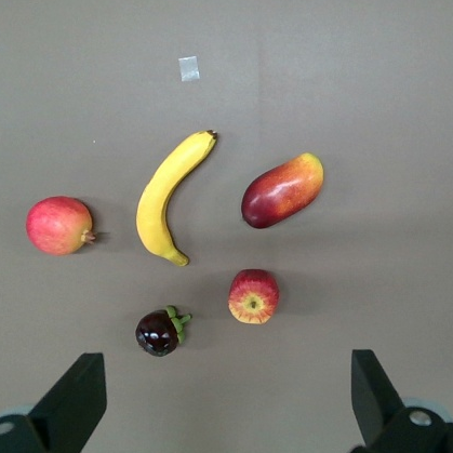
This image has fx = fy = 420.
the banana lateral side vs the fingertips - Left
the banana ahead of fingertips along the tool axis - 38.0 cm
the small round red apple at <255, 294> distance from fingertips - 37.4 cm
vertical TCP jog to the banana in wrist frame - Up by 9.8 cm
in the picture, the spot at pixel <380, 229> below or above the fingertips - Above
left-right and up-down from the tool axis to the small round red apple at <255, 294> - Right by 0.7 cm; down by 8.7 cm
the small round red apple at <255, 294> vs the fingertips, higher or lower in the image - Higher
